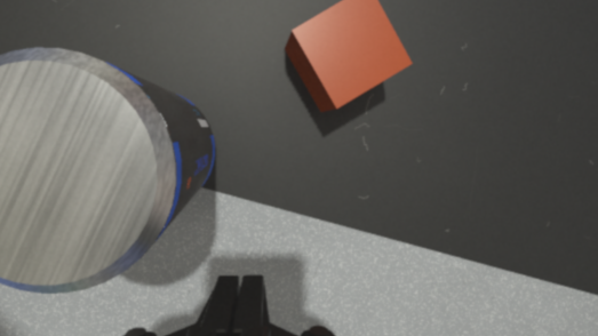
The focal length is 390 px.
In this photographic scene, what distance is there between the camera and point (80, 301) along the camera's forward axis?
8.63 inches

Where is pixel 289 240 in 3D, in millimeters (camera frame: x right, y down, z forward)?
(-6, 43, 231)

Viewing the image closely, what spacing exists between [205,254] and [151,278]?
0.03m

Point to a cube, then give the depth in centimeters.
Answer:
[347,50], 18.1 centimeters

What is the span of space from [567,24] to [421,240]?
0.511ft

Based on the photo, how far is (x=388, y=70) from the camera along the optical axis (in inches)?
7.26

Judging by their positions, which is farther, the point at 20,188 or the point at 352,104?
the point at 352,104

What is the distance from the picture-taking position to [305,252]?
0.764 ft

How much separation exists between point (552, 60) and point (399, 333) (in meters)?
0.19

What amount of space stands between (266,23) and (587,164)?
8.38 inches

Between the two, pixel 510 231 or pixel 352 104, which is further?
pixel 510 231

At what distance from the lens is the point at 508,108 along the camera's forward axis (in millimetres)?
239

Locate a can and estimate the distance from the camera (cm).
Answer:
(58,168), 9.5 cm

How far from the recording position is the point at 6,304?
214mm

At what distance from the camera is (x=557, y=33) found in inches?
9.35

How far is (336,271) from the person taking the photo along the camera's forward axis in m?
0.24

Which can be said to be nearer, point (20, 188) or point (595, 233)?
point (20, 188)

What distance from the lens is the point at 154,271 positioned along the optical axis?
0.22 meters

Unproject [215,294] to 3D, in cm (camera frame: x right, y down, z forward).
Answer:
(-2.5, 3.7, 11.3)
